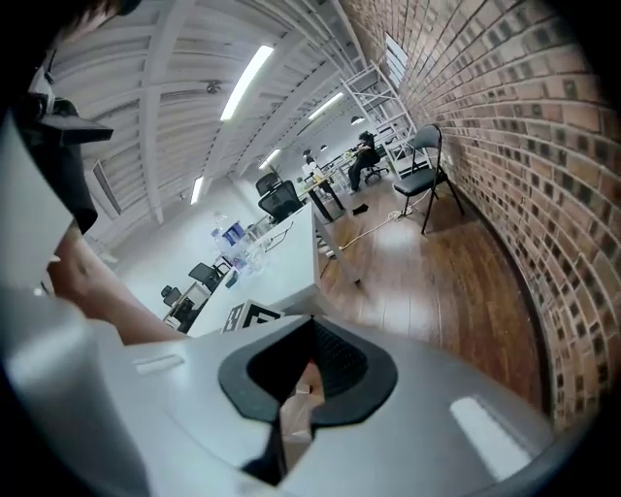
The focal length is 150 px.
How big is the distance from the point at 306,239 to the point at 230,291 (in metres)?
0.350

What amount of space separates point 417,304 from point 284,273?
0.877 metres

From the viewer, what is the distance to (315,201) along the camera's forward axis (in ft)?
8.651

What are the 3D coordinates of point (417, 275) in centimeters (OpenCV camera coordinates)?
(73.0, 21.1, 90.8)

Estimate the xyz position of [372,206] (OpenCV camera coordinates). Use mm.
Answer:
(908, -627, 2207)

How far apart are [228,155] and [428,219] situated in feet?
16.987

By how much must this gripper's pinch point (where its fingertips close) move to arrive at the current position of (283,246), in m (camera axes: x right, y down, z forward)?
(-0.105, -0.051, 0.410)

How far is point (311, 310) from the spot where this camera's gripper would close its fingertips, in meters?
0.183

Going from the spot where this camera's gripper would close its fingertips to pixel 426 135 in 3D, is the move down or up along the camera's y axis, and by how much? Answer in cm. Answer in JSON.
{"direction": "up", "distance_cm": 97.3}

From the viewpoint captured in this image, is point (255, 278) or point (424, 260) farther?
point (424, 260)

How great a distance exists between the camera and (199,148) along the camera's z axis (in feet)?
7.764

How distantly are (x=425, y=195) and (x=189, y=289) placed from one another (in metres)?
4.424

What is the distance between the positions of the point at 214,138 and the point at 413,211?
13.519 feet

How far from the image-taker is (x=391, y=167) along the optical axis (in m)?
3.125

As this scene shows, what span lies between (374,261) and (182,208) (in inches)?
201.79

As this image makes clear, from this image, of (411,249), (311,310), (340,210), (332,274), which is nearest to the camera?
(311,310)

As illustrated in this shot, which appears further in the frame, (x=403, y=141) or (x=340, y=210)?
(x=340, y=210)

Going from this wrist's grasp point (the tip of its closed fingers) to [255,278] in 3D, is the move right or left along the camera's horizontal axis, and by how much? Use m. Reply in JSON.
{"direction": "left", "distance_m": 0.178}

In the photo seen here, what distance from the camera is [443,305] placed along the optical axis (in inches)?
25.33

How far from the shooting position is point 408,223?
1.378 m

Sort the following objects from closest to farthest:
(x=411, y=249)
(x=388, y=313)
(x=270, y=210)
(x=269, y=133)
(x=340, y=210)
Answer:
(x=388, y=313) < (x=411, y=249) < (x=270, y=210) < (x=340, y=210) < (x=269, y=133)

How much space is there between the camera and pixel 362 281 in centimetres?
118.0

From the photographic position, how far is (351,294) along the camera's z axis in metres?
1.145

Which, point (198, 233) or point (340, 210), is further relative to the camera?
point (198, 233)

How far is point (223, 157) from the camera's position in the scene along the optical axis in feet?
11.804

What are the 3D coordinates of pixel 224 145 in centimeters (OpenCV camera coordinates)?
(-212.1, -235.6, 270.7)

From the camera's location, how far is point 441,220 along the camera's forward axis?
108.7 centimetres
